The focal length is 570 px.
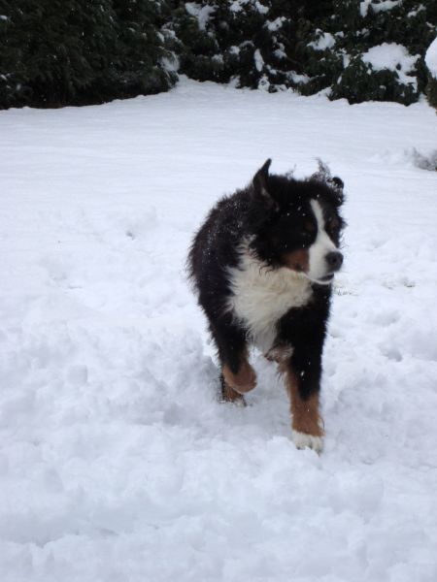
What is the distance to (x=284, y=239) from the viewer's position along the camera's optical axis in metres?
3.07

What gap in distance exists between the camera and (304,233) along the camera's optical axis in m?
3.03

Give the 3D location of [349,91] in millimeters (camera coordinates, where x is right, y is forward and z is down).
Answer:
(3489, 15320, -5331)

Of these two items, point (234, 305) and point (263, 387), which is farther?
point (263, 387)

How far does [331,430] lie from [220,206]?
1.57 m

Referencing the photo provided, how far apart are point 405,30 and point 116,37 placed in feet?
25.0

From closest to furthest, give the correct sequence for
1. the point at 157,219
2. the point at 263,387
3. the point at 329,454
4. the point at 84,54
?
the point at 329,454 < the point at 263,387 < the point at 157,219 < the point at 84,54

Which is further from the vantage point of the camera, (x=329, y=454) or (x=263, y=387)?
(x=263, y=387)

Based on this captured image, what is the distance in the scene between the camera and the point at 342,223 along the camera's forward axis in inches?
135

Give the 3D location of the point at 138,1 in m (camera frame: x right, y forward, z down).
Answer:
(-2.09, 14.97, -7.57)

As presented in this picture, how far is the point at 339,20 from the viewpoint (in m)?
16.0

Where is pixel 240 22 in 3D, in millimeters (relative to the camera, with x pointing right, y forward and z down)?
(697, 18297, -8566)

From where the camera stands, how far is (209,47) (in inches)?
724

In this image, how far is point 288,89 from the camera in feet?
58.3

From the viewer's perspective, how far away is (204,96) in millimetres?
16609

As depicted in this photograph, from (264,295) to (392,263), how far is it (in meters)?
2.90

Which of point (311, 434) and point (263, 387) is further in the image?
point (263, 387)

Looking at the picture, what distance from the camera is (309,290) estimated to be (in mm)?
3188

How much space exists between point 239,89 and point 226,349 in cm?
1614

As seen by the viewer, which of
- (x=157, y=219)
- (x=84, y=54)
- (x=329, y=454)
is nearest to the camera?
(x=329, y=454)

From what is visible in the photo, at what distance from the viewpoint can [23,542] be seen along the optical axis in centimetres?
216

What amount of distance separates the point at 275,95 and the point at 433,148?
820 cm

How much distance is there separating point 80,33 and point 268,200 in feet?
43.3
